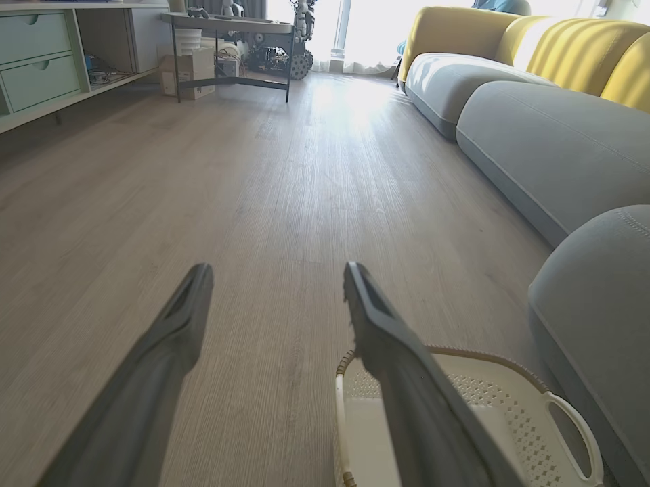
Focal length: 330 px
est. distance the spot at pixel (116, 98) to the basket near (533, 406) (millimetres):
2478
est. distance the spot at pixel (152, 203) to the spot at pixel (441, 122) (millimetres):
1586
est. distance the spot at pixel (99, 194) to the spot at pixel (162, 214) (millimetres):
269
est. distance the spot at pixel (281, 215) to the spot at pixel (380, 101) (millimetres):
1939
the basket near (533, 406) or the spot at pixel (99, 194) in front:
basket near (533, 406)
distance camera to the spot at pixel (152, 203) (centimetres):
101.4
